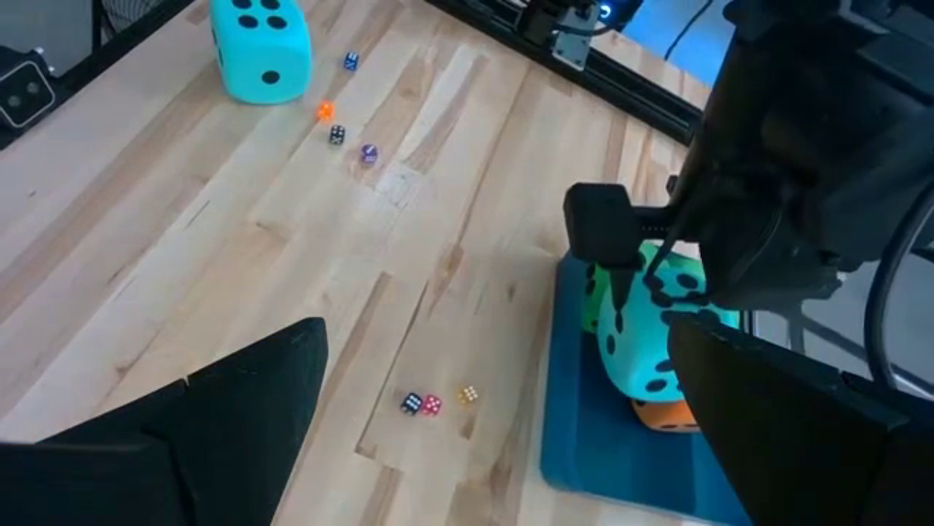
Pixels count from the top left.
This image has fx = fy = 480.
Estimate the distance from the fingertips to the big teal die at (257, 27). Reply in plain English.
The distance separating the big teal die at (257, 27) from the fingertips is 0.443 m.

Please tell me how far I should go up or down in the gripper's own frame to center on the blue tray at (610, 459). Reply in plain English.
In the end effector frame, the vertical misalignment between the approach axis and the blue tray is 0.273 m down.

What's the approach-axis offset to the blue tray from the fingertips? Reply in plain English.
The forward distance from the fingertips along the gripper's pointing direction to the blue tray is 0.252 m.

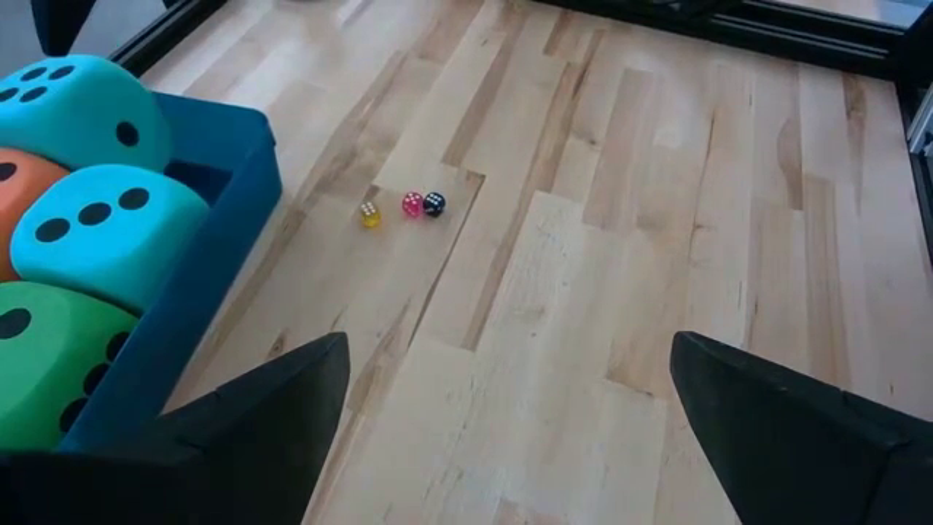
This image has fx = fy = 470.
Estimate the distance from the fingertips to the blue tray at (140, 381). Reply in plain English.
The distance separating the blue tray from the fingertips is 0.260 m.

Please tell me how far I should go up or down in the gripper's own frame to center on the orange die. Reply in plain English.
In the end effector frame, the vertical misalignment between the approach axis and the orange die is 0.011 m up.

What's the approach-axis offset to the orange die from the fingertips? Reply in plain English.
The forward distance from the fingertips along the gripper's pointing direction to the orange die is 0.192 m.

